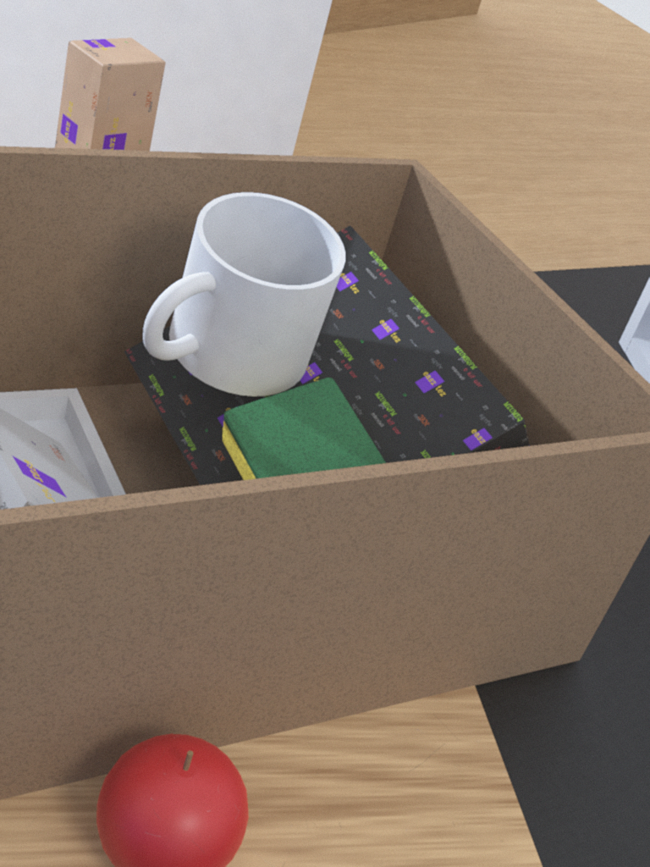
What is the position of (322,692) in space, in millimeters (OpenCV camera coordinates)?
(-1, 130, 595)

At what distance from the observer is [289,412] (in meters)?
0.62

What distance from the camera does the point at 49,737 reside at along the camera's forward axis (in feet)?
1.70

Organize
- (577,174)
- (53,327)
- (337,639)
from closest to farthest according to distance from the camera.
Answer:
(337,639) → (53,327) → (577,174)

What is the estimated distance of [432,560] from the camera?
0.56m

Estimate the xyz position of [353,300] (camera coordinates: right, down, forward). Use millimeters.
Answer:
(17, -79, 704)

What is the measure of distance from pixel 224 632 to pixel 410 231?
36.8 centimetres

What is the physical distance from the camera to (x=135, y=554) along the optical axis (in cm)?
46.8

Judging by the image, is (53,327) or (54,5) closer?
(53,327)

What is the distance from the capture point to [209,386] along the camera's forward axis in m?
0.69

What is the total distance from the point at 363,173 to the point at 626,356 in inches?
14.07

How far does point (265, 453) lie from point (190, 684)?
0.13m

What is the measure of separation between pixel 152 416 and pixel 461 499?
0.972ft

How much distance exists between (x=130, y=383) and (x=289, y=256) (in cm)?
18.2

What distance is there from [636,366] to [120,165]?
0.51m

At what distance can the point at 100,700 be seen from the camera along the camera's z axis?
518 mm

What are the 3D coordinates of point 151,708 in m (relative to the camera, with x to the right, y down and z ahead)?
(-0.079, 0.125, 0.539)

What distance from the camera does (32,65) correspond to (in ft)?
6.90

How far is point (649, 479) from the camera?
23.89 inches

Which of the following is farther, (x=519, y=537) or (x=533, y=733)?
(x=533, y=733)

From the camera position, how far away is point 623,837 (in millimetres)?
606

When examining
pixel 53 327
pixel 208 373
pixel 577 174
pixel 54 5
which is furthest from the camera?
pixel 577 174
